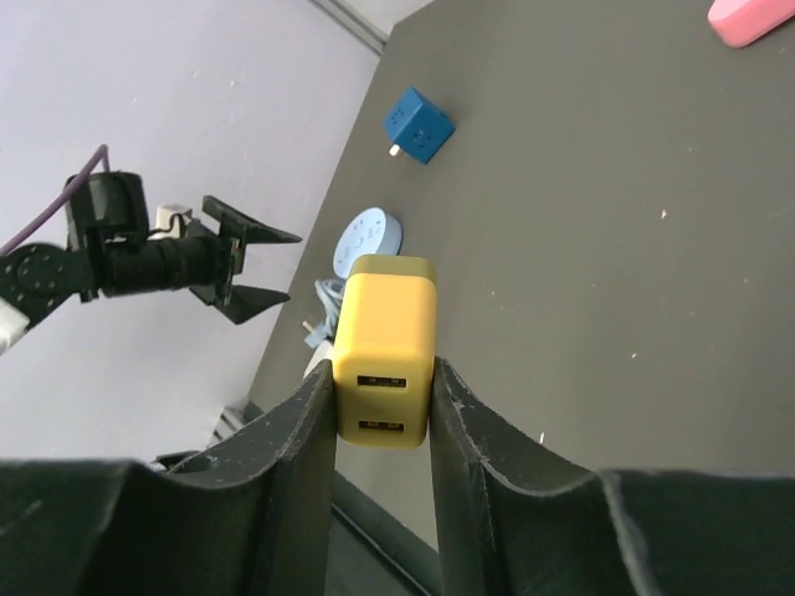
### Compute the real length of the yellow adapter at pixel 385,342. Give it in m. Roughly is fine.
Maybe 0.06 metres.

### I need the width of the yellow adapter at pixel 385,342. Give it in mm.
The yellow adapter at pixel 385,342: about 26 millimetres.

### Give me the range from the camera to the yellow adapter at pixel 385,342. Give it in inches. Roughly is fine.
Estimated at 5 inches.

